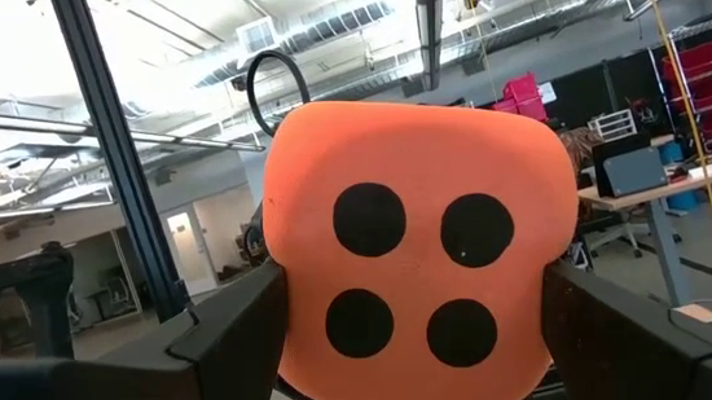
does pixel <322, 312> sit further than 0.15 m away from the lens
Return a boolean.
False
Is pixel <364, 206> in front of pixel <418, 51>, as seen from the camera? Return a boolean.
True
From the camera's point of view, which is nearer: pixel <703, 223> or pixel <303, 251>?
Pixel <303, 251>
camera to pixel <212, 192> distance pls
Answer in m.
Roughly 5.27 m
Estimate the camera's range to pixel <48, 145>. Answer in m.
Roughly 4.11 m
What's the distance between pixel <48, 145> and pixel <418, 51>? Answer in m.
Roughly 3.94 m
